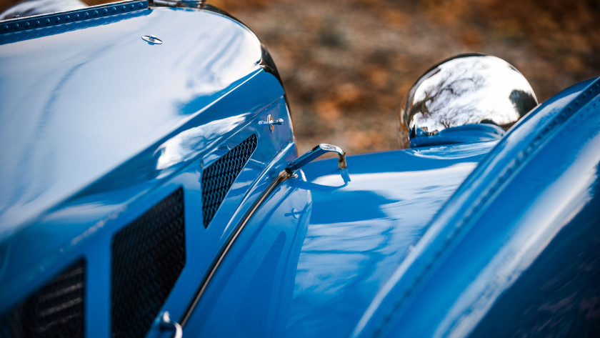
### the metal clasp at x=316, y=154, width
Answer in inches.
roughly 0.7 in

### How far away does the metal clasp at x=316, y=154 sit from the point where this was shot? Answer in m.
roughly 1.108 m

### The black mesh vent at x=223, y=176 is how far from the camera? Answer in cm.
roughly 94.1 cm

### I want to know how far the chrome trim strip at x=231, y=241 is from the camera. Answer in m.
roughly 0.941 m

